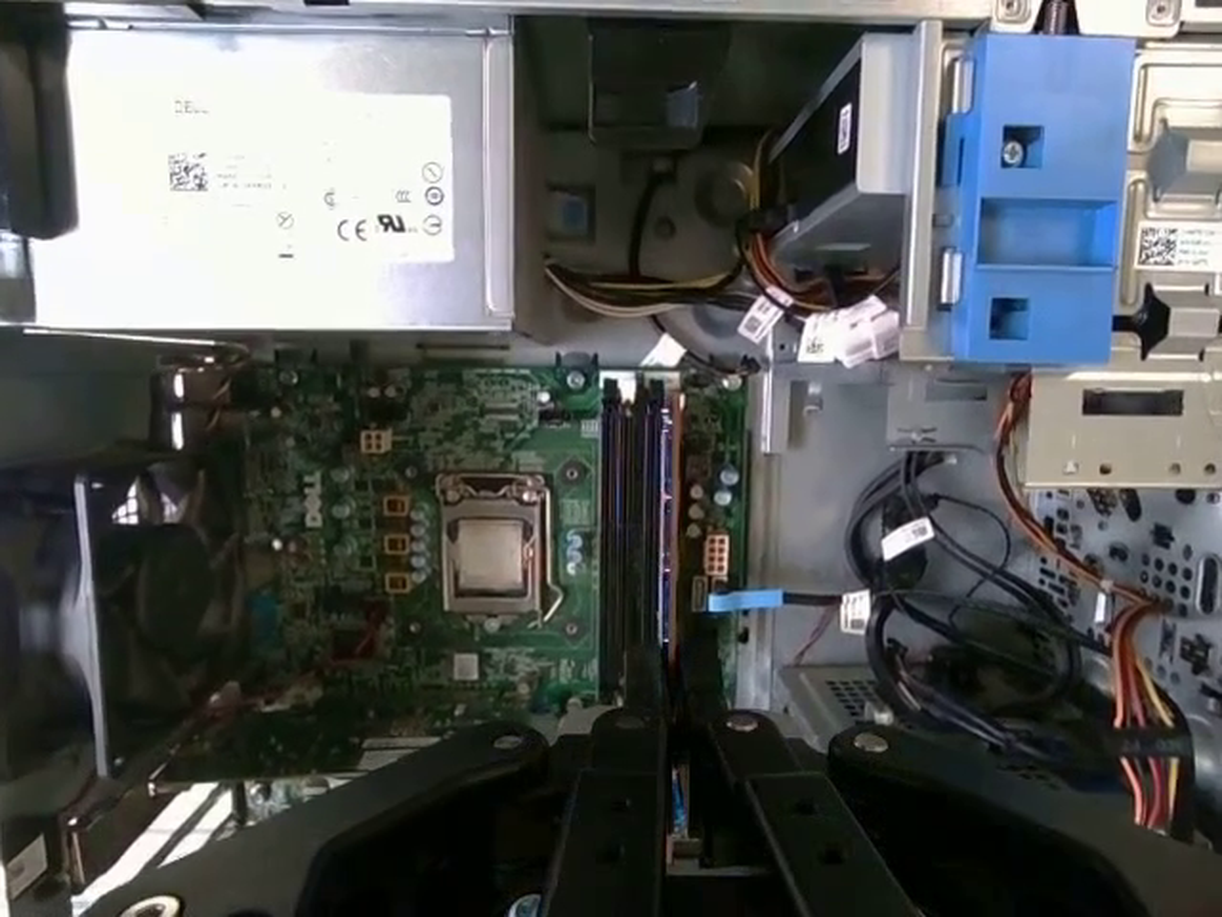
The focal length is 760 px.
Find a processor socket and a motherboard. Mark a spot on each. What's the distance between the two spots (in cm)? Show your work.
Processor socket: at (493, 514), depth ≈ 35.1 cm
Motherboard: at (455, 524), depth ≈ 35.1 cm
Difference in the image plane ≈ 1.8 cm
Depth difference = 35.1 - 35.1 = 0.0 cm
Straight-line distance = √(difference in the image plane² + depth difference²) = √(1.8² + 0.0²) = 1.8 cm
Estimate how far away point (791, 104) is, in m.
0.267
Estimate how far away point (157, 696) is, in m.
0.245
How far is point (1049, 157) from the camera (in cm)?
19.1
